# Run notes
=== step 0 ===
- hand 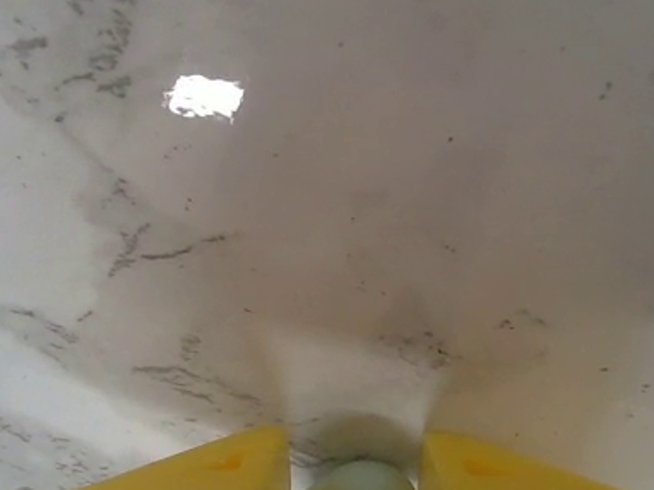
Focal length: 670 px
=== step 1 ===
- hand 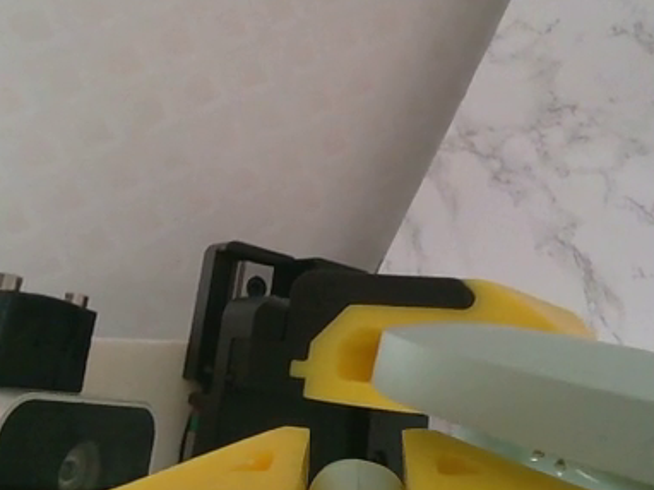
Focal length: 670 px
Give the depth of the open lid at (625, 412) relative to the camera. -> 0.06 m
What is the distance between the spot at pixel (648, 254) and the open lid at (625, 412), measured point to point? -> 0.43 m
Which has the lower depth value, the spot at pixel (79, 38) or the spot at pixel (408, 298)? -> the spot at pixel (408, 298)
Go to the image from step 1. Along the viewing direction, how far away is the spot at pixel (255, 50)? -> 0.62 m
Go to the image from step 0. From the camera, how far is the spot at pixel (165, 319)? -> 0.09 m
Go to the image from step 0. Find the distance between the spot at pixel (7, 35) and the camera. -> 0.07 m
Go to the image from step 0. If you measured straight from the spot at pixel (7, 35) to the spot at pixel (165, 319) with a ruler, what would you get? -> 0.04 m
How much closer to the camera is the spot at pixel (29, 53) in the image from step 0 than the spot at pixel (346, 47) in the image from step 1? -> 0.59 m
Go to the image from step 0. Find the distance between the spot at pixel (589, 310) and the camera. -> 0.07 m
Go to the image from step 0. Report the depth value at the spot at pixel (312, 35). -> 0.06 m
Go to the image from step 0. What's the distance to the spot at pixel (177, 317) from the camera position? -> 0.09 m
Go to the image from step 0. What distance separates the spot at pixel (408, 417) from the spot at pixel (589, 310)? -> 0.03 m
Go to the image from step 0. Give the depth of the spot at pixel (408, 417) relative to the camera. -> 0.09 m
